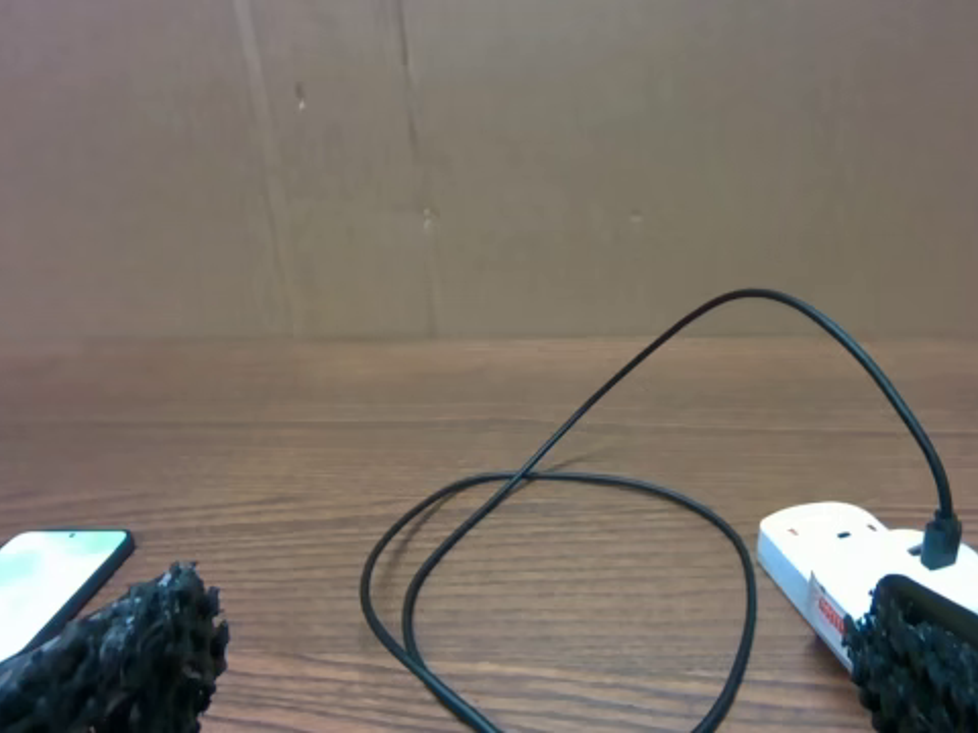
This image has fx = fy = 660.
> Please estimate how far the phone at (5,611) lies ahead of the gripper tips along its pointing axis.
17.9 centimeters
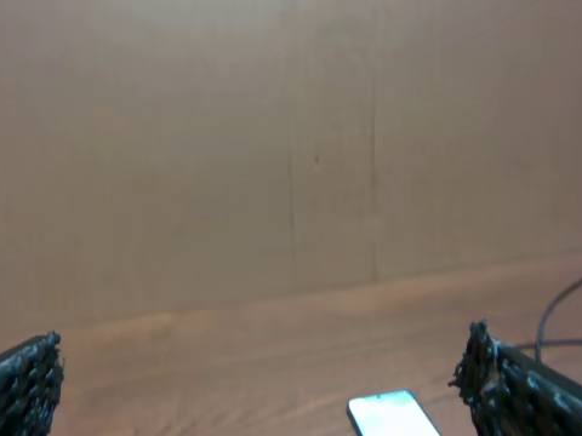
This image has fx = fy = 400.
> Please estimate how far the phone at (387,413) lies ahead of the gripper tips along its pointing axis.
21.3 centimeters
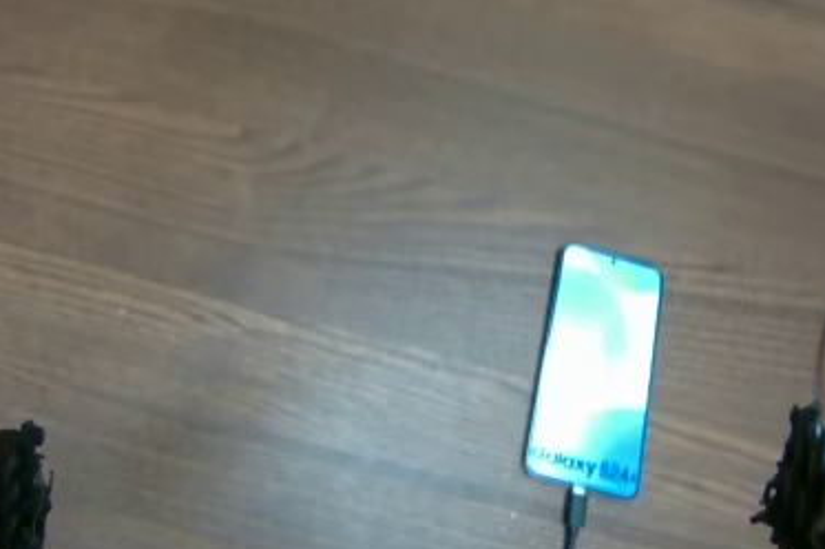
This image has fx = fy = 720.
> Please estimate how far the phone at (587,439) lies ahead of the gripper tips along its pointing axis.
28.0 centimeters
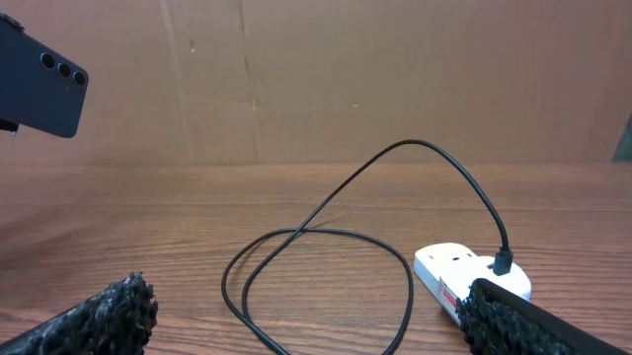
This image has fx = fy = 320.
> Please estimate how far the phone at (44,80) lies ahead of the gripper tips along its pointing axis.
23.0 centimeters
